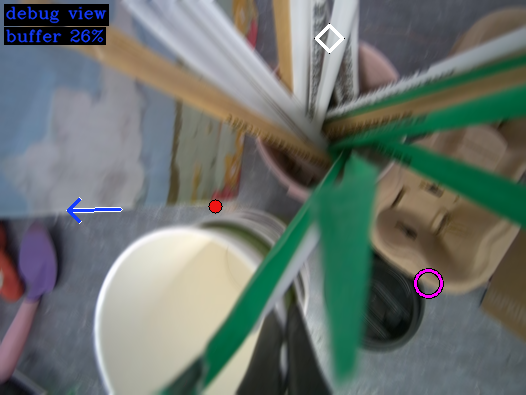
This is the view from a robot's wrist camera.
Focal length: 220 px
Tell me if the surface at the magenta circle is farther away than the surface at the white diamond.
Yes
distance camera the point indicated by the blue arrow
10.2 centimeters
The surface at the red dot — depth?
28.3 centimeters
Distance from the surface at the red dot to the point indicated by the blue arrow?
18.4 centimeters
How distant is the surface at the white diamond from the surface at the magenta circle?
18.5 centimeters
